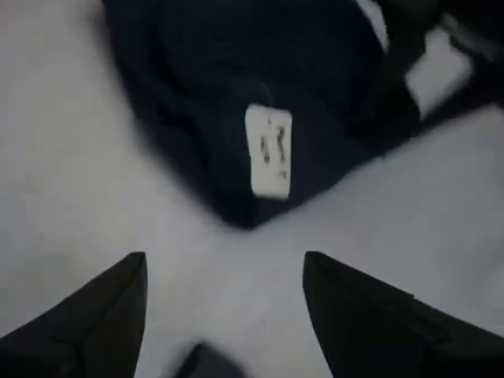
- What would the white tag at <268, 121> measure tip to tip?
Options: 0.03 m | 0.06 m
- 0.06 m
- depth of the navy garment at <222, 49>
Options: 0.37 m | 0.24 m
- 0.24 m
